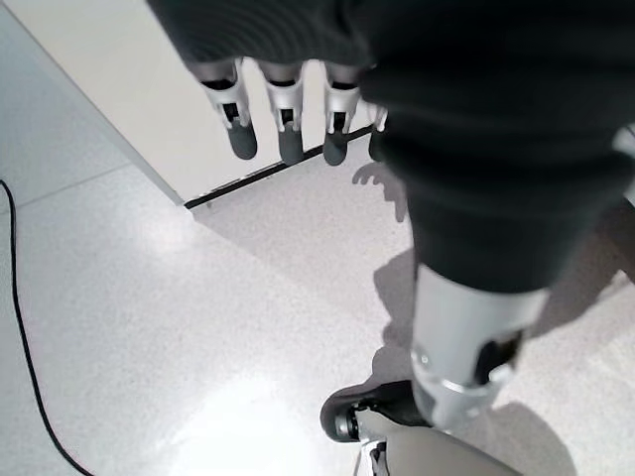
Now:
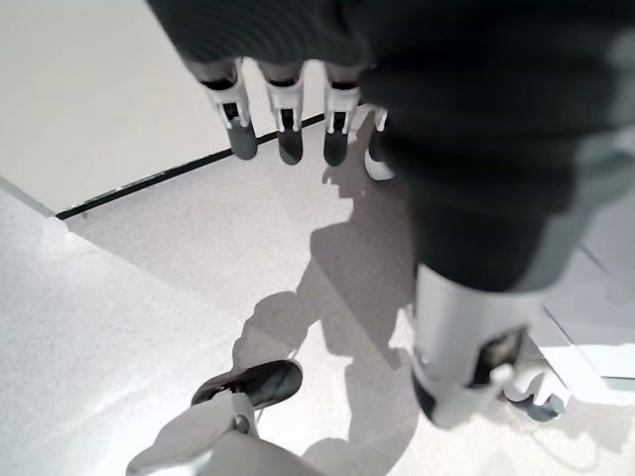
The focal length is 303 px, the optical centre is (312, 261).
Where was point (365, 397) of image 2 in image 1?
[530, 435]
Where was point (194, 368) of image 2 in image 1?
[322, 376]
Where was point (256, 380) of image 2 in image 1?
[396, 399]
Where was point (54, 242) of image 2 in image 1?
[181, 231]
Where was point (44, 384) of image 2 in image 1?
[172, 378]
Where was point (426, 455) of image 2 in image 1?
out of view
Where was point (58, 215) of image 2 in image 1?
[186, 204]
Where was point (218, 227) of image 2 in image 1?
[341, 219]
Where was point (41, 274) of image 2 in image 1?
[169, 263]
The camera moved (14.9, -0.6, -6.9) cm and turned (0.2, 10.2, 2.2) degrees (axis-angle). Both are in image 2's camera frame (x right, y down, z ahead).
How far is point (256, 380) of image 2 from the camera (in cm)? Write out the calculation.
Same point in image 1: (396, 399)
Lens distortion: small
Corrected for the turn = (396, 399) rotated by (-0.2, -10.2, -2.2) degrees = (345, 393)
Shift in x = 345 - 256 = 89 px
Pixels from centre = 345 - 312 = 33 px
Depth = (focal length * move right - pixels from centre * move ahead) / shift = (303 * 14.9 - 33 * (-6.9)) / 89 = (4514.7 - (-227.7)) / 89 = 4742.4 / 89 = 53.3 cm
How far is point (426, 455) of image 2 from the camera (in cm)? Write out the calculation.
Same point in image 1: out of view, so can't triangulate
Depth by eye: about 55.9 cm
